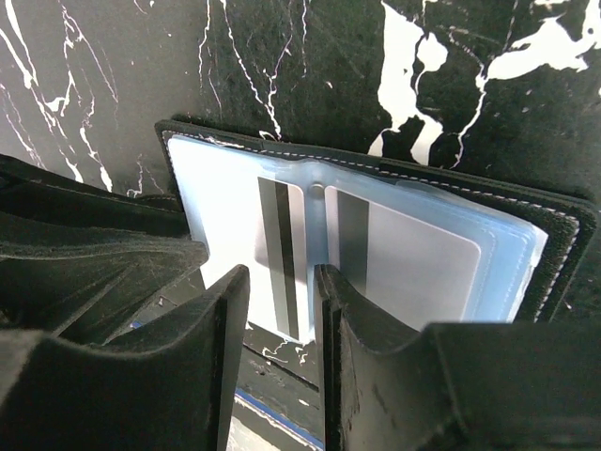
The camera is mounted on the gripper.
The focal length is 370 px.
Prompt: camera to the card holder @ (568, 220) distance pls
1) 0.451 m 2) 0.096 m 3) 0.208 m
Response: 2) 0.096 m

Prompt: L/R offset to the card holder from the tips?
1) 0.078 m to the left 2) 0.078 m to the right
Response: 2) 0.078 m to the right

